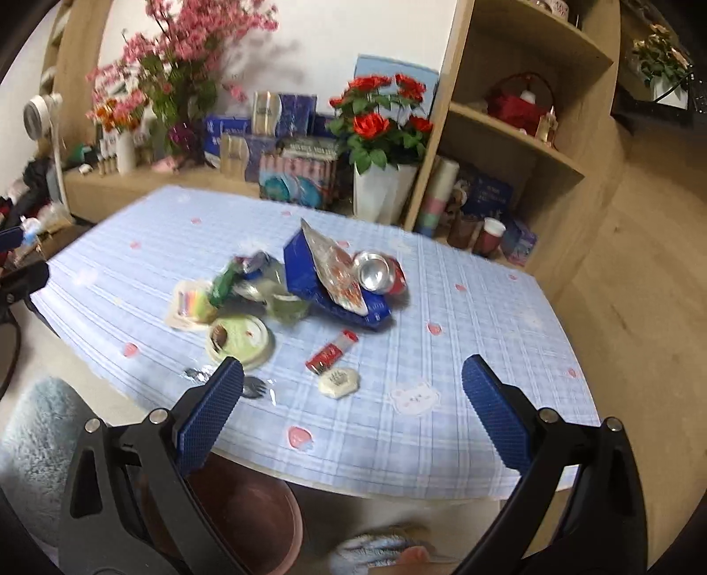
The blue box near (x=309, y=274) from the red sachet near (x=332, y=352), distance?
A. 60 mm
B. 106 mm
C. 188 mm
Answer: B.
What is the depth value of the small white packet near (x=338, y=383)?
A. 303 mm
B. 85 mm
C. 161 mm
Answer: A.
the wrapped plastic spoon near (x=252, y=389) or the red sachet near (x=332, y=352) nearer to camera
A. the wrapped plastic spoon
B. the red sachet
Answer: A.
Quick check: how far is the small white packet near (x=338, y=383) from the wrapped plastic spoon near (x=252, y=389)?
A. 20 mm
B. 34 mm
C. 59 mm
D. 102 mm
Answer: D.
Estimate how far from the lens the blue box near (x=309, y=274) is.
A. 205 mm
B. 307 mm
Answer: B.
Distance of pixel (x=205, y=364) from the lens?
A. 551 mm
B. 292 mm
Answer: B.
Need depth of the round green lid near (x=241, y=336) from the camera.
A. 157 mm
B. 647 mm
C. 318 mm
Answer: C.
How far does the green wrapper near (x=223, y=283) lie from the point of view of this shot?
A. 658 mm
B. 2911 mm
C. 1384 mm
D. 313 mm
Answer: D.
